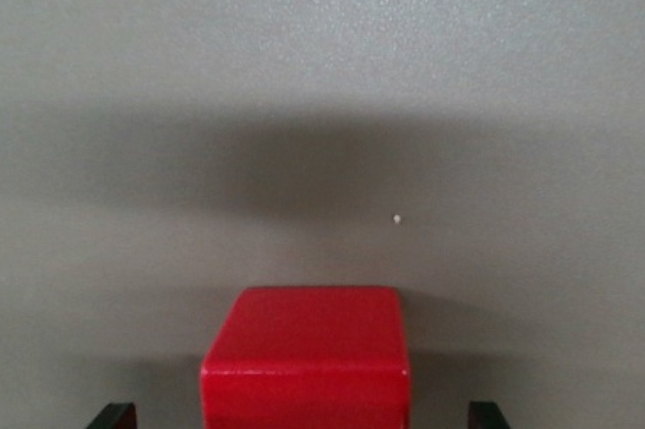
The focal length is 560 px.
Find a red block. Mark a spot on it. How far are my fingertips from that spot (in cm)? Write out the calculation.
Where the fingertips would meet: pixel (303, 415), depth ~ 16.4 cm
Red block: pixel (307, 386), depth ~ 13.1 cm
Ahead = object depth - fingertip depth = 13.1 - 16.4 = -3.3 cm
Right of the fingertips ~ 0.3 cm
Down from the fingertips ~ -2.0 cm
Total distance = sqrt(ahead**2 + right**2 + down**2) = sqrt((-3.3)**2 + 0.3**2 + (-2.0)**2) = 3.9 cm
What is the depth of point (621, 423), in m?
0.185
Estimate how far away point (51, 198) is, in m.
0.172
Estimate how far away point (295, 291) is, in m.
0.174
